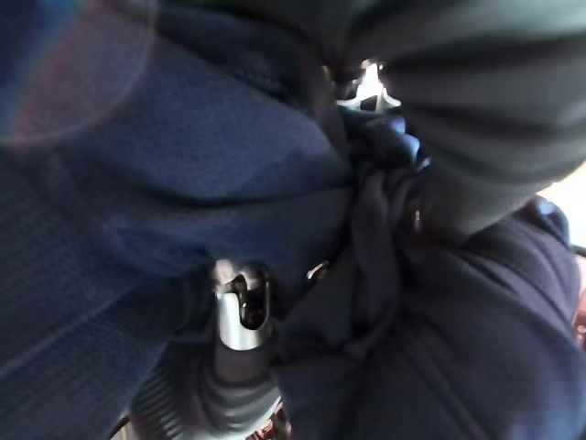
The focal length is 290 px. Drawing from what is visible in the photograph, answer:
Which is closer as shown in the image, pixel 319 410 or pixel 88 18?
pixel 88 18

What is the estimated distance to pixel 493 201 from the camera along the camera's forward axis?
88mm

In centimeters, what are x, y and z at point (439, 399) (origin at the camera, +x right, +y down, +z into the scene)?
(4.3, 5.0, 8.8)

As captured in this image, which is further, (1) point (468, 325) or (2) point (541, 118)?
(1) point (468, 325)

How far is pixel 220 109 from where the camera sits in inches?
3.18

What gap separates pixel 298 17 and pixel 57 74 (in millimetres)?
62

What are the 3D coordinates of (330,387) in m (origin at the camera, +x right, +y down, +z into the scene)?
(0.011, 0.051, 0.098)

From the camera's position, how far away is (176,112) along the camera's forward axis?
7.9 cm

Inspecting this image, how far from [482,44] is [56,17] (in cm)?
9.3

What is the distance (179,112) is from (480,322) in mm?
110

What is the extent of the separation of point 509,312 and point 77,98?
0.453ft

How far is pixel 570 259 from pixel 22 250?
172 mm

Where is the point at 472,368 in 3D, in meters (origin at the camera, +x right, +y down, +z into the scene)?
(0.053, 0.041, 0.088)

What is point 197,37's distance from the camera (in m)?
0.074

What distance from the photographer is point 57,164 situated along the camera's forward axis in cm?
8.0

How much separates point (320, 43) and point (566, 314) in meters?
0.115

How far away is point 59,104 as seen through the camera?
7.4 centimetres

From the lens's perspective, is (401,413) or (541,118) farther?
(401,413)

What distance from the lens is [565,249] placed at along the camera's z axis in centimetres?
10.1

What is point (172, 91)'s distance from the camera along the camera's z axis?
7.7 centimetres

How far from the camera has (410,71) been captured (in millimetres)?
69
